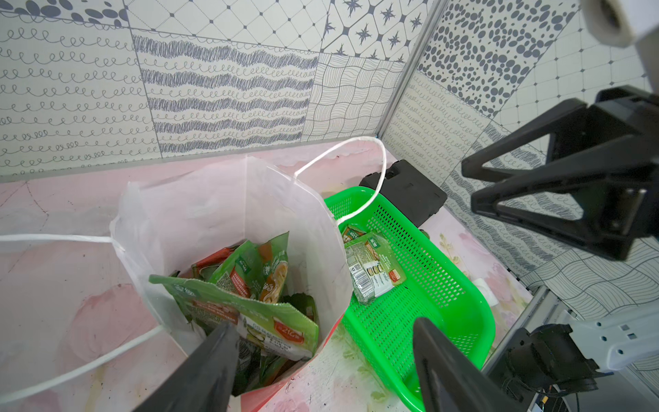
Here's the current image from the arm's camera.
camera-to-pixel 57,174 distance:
48.5cm
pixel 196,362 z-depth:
7.2cm
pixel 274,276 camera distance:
29.6cm
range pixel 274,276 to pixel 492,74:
78.3cm
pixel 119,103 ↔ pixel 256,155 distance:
31.4cm
